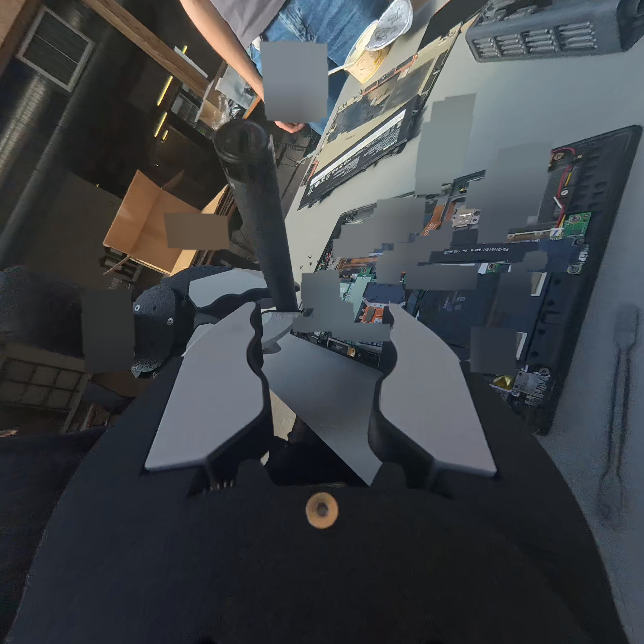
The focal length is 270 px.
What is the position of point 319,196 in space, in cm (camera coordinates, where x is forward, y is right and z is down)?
(52.5, -0.5, -24.4)

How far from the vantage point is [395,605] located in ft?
0.129

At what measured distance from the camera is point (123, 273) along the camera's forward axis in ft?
15.770

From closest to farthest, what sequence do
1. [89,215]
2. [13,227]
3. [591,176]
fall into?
[591,176] → [13,227] → [89,215]

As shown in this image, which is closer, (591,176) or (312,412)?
(591,176)

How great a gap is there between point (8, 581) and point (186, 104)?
18.641ft

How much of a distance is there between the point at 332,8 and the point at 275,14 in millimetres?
152

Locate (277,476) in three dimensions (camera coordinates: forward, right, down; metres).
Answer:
(0.418, -0.069, 0.238)

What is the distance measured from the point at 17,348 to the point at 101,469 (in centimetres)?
577.2

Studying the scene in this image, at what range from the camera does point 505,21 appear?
0.862 ft

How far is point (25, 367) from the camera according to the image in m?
4.036

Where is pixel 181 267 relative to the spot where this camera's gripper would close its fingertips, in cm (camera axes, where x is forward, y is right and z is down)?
(157.6, -89.1, -33.7)

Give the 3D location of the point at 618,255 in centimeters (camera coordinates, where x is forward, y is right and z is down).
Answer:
(16.8, 18.4, -4.2)

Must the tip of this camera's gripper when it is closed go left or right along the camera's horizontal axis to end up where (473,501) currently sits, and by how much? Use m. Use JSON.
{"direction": "right", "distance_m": 0.031}

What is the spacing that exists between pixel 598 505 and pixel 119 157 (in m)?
5.529

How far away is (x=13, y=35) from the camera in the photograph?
282.6cm

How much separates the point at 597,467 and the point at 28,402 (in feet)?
20.051

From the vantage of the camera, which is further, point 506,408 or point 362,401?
point 362,401

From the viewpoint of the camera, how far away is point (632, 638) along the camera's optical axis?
118 mm

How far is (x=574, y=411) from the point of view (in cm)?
15.7

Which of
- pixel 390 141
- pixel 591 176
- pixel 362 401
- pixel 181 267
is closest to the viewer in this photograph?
pixel 591 176

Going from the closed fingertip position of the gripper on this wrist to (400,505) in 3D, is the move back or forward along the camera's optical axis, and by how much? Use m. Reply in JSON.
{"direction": "back", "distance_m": 0.094}

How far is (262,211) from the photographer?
94 millimetres

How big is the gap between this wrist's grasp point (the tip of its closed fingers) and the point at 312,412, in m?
0.224

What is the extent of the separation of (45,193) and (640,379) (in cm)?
544.6

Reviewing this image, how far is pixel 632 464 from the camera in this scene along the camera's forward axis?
13.5cm
